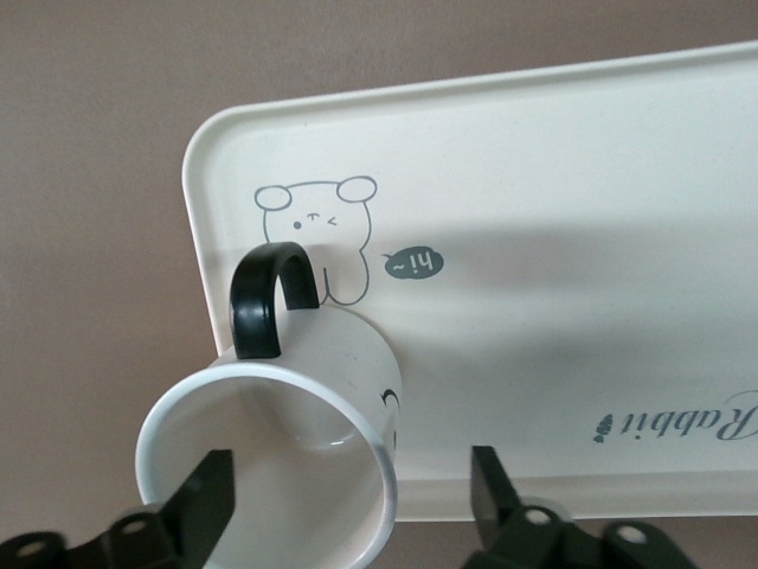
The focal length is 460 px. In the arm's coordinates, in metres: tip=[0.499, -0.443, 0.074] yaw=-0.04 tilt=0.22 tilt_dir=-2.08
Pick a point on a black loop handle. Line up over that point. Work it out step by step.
Black loop handle: at (252, 305)
Where the gripper would land: (377, 366)
Error right in the picture ≈ -0.036 m
Error up in the picture ≈ 0.056 m
Picture right, in the arm's axes = (cos(yaw), sin(yaw)) = (cos(-0.04), sin(-0.04)) = (0.999, -0.040)
Picture up, in the arm's axes = (-sin(yaw), cos(yaw)) = (0.040, 0.999)
Move = error right * picture right + error up * picture up = -0.036 * (0.999, -0.040) + 0.056 * (0.040, 0.999) = (-0.034, 0.057) m
New position = tip + move = (0.499, -0.443) + (-0.034, 0.057) = (0.465, -0.386) m
Length of the move = sqrt((-0.034)^2 + 0.057^2) = 0.066 m
Lined up before the move (within 0.02 m)? 0.066 >= 0.02, so no
